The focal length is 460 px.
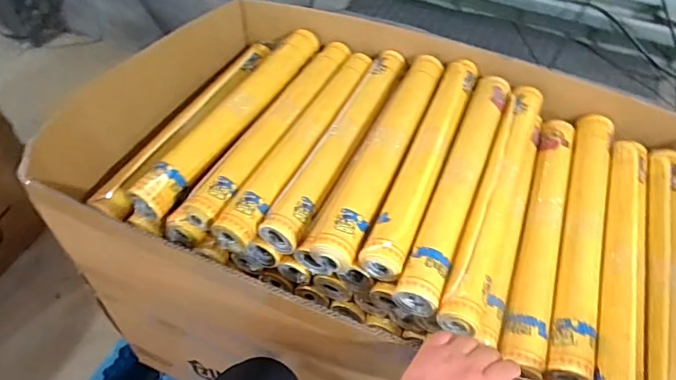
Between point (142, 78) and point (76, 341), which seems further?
point (76, 341)

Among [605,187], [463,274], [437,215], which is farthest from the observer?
[605,187]

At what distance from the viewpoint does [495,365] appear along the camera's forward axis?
47.5 cm

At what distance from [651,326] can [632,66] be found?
3.069ft

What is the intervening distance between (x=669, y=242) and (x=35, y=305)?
1443mm

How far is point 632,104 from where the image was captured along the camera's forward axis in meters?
0.81

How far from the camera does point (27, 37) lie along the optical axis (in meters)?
1.96

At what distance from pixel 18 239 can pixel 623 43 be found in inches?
71.31

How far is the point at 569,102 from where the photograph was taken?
861mm

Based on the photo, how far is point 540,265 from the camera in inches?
27.08

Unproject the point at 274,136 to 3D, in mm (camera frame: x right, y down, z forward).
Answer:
(-109, -92, 802)

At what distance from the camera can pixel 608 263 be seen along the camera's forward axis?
0.67 metres

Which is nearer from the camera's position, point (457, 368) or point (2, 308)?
point (457, 368)

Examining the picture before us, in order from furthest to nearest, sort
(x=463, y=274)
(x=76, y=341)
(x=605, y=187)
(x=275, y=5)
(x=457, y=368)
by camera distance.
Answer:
(x=76, y=341) > (x=275, y=5) > (x=605, y=187) > (x=463, y=274) > (x=457, y=368)

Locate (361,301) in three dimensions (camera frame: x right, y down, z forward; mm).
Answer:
(37, 172, 710)

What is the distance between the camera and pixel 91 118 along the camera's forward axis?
0.80 meters

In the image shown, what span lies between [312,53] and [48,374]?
1.04 meters

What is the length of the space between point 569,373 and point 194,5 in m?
1.72

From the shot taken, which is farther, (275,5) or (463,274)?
(275,5)

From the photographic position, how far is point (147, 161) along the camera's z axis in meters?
0.82

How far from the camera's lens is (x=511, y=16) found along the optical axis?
1462 mm

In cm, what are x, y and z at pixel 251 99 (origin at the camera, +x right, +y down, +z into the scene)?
(-16.3, -17.0, 87.9)

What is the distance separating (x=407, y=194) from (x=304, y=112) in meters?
0.28
